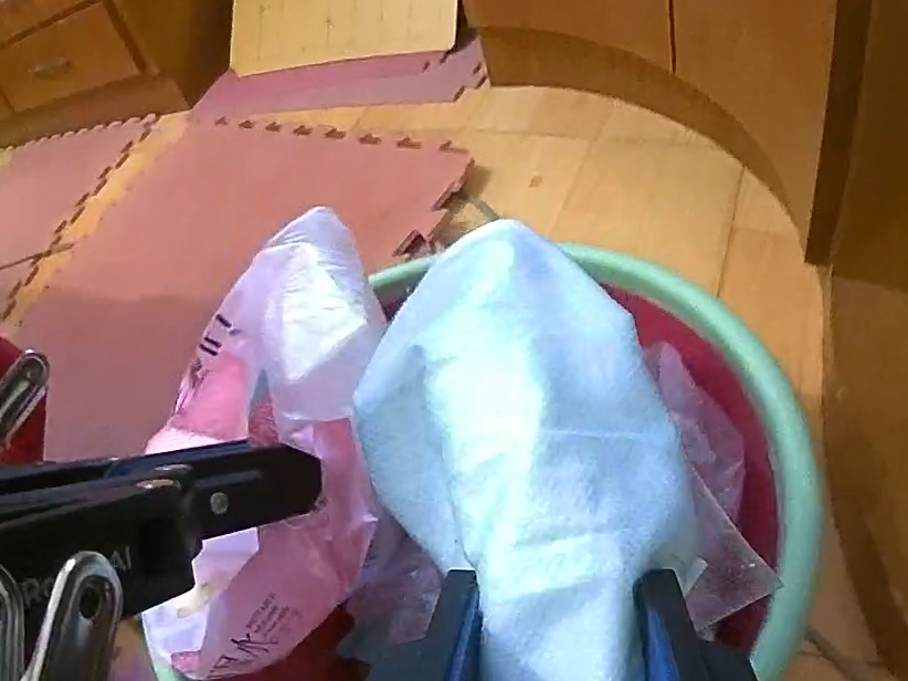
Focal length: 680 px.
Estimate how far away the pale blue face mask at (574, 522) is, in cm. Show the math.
Actual size: about 5.4 cm
Edge pixels: (450, 574), (690, 474)
Apparent size = sqrt((690 - 450)^2 + (574 - 474)^2) = 260 px
Depth = focal length * actual size / apparent size = 680 * 5.4 / 260 = 14.1 cm
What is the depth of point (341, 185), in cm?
71.2
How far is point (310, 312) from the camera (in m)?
0.17
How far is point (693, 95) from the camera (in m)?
0.66
